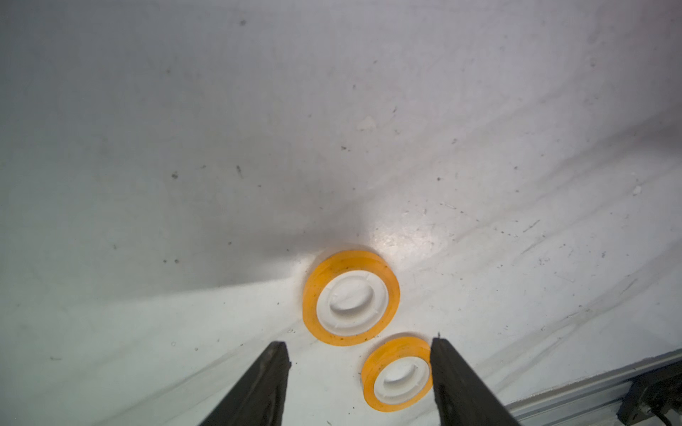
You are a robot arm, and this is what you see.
How far does the hand need to go straight ahead to be even with the orange tape roll seen at 351,293?

1.6 in.

